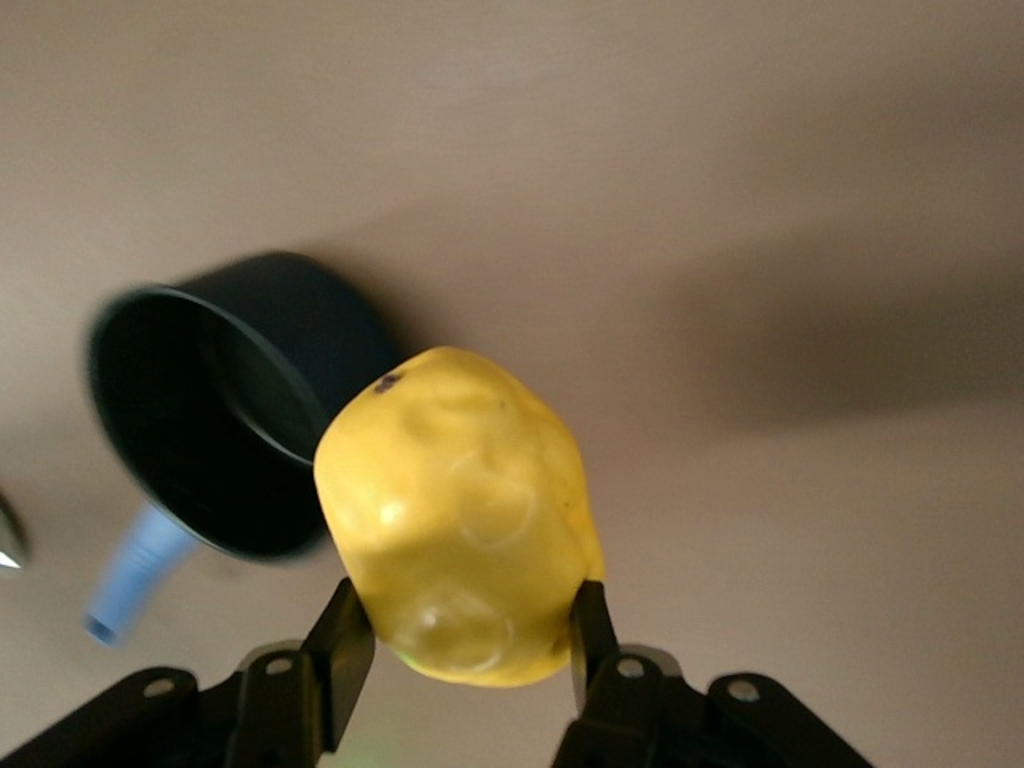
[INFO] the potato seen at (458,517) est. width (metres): 0.061
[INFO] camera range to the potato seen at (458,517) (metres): 0.133
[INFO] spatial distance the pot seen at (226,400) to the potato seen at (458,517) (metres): 0.355
